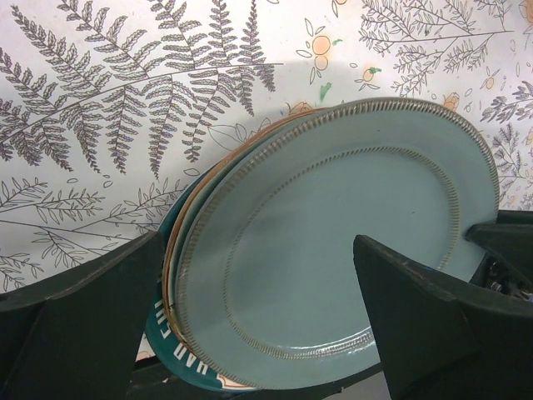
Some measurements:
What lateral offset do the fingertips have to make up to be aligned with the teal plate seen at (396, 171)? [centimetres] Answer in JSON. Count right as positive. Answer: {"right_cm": 8}
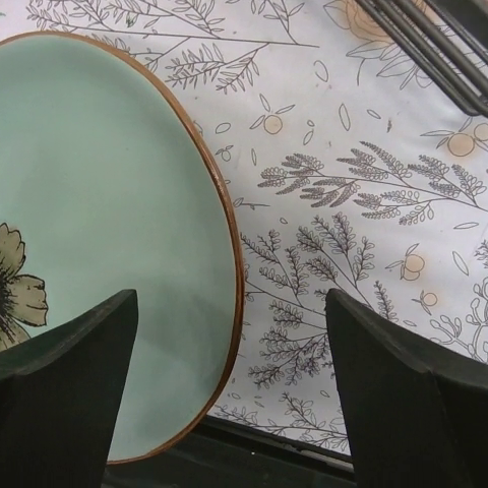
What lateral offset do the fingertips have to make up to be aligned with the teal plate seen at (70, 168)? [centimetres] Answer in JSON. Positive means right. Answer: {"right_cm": -8}
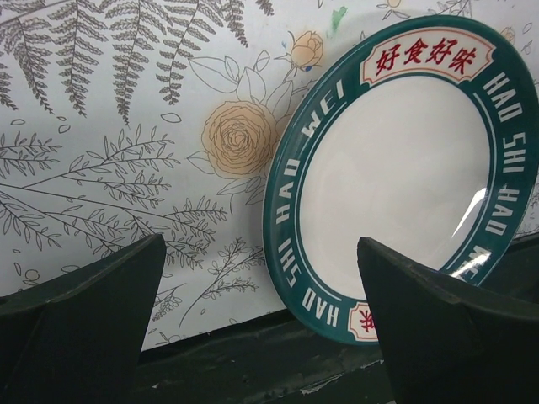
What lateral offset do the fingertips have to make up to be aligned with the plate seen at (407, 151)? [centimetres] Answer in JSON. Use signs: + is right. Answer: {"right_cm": 9}
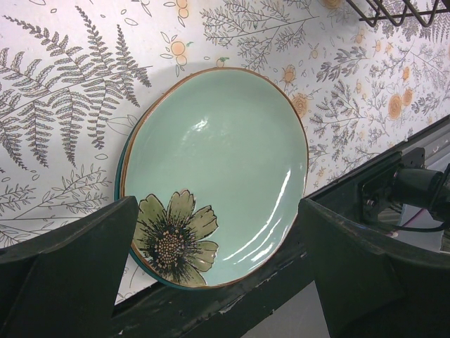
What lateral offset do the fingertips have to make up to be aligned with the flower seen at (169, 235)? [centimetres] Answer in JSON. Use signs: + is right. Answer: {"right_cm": -4}
